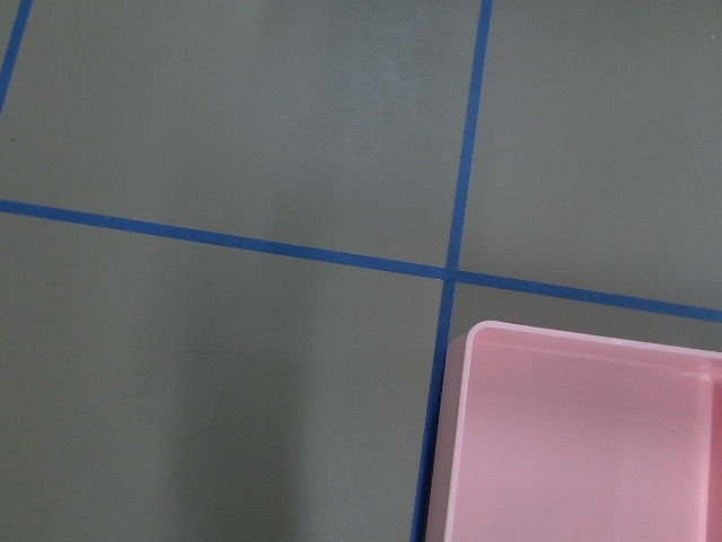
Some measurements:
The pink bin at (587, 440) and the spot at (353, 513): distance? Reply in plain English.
Going straight from the pink bin at (587, 440) to the spot at (353, 513) covers 7.8 in.
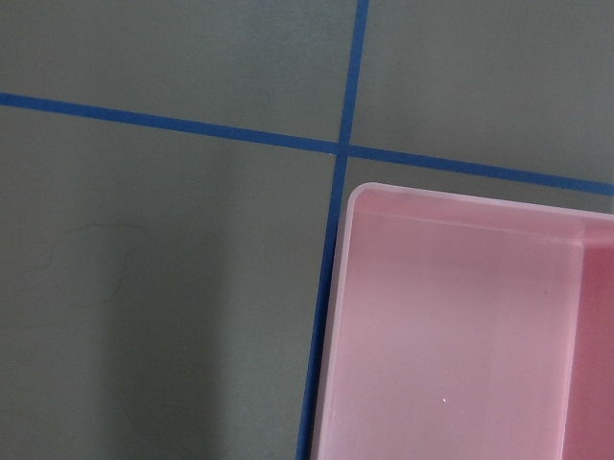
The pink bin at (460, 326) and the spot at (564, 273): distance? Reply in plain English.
Going straight from the pink bin at (460, 326) to the spot at (564, 273) covers 4.2 in.
